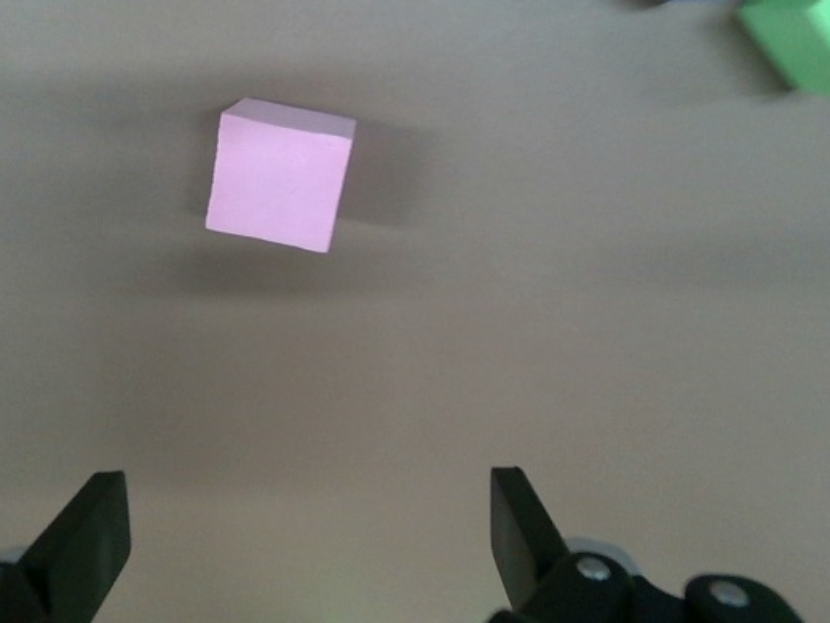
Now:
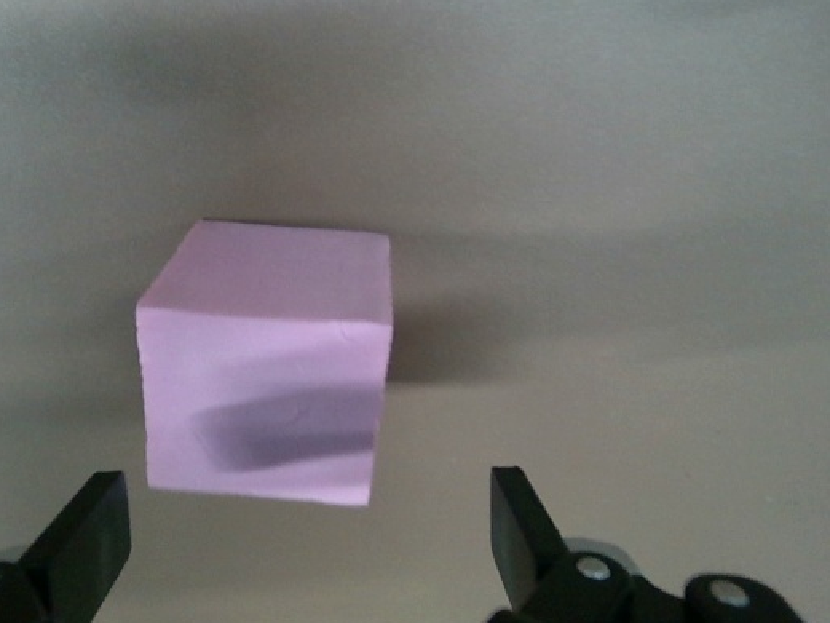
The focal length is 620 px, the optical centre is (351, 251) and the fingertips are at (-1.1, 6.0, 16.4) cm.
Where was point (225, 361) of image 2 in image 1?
[261, 149]
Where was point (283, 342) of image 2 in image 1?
[293, 142]
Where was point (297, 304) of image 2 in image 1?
[303, 127]
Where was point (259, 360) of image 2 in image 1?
[280, 151]
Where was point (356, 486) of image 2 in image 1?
[322, 238]
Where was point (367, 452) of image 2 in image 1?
[330, 215]
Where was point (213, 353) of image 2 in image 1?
[256, 143]
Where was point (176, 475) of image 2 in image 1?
[222, 220]
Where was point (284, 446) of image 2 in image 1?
[285, 206]
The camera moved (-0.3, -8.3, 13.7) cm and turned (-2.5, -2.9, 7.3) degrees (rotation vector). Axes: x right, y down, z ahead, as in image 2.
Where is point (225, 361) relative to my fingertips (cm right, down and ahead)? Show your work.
In image 1: (261, 149)
Lens distortion: small
Without the rotation = (261, 149) rotated by (2.5, 2.9, -7.3) degrees = (278, 132)
Parallax in y = 132 - 361 = -229 px
Pixels from centre = 132 - 251 = -119 px
Depth = (focal length * move down - pixels from centre * move ahead) / parallax = (620 * (-8.3) - (-119) * 13.7) / (-229) = (-5146 - (-1630.3)) / (-229) = -3515.7 / (-229) = 15.4 cm
Right of the camera = (x - centre x) * depth / focal length = (225 - 351) * 15.4 / 620 = -3.1 cm
Down from the camera = (y - centre y) * depth / focal length = (361 - 251) * 15.4 / 620 = 2.7 cm
From the fingertips = (right, down, depth) - fingertips = (-3.1, 2.7, 15.4) - (-1.1, 6.0, 16.4) = (-2.0, -3.3, -1.0) cm
Is that point where the fingertips would close? no
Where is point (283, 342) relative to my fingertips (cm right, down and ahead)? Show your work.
In image 1: (293, 142)
Lens distortion: small
Without the rotation = (293, 142) rotated by (2.5, 2.9, -7.3) degrees = (309, 121)
Parallax in y = 121 - 342 = -221 px
Pixels from centre = 121 - 251 = -130 px
Depth = (focal length * move down - pixels from centre * move ahead) / parallax = (620 * (-8.3) - (-130) * 13.7) / (-221) = (-5146 - (-1781)) / (-221) = -3365 / (-221) = 15.2 cm
Right of the camera = (x - centre x) * depth / focal length = (283 - 351) * 15.2 / 620 = -1.7 cm
Down from the camera = (y - centre y) * depth / focal length = (342 - 251) * 15.2 / 620 = 2.2 cm
From the fingertips = (right, down, depth) - fingertips = (-1.7, 2.2, 15.2) - (-1.1, 6.0, 16.4) = (-0.6, -3.8, -1.2) cm
Is that point where the fingertips would close? no
